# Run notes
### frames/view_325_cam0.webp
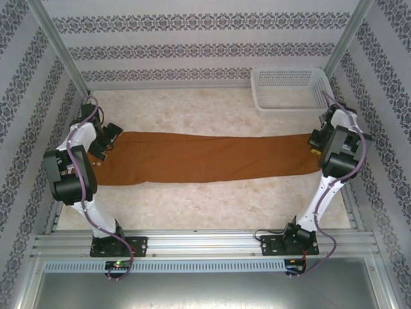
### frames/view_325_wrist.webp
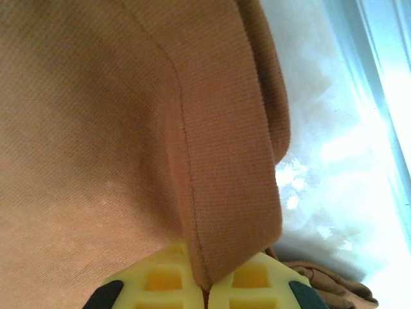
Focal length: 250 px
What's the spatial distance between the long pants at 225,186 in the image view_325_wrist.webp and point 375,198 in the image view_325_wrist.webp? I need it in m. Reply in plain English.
approx 0.069 m
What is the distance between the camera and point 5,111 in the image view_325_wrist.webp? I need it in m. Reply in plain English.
That's 0.078 m.
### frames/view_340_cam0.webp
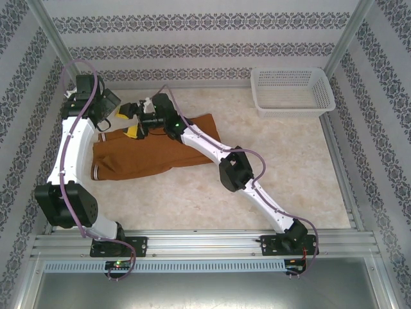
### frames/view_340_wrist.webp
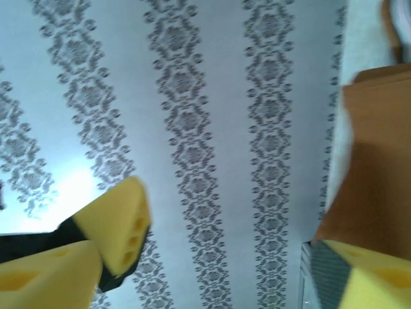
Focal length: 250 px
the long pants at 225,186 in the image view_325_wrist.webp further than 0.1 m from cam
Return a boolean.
false
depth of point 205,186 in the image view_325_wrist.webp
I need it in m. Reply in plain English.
Roughly 0.065 m.
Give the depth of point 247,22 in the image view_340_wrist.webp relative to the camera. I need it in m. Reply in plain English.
Somewhere near 0.346 m.
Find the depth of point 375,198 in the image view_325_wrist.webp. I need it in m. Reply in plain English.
0.096 m or so.
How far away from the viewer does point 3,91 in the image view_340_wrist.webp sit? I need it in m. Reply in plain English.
0.349 m, roughly.
